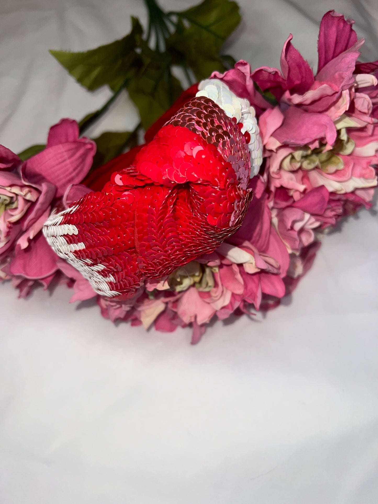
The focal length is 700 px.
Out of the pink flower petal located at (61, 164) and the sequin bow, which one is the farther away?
The pink flower petal
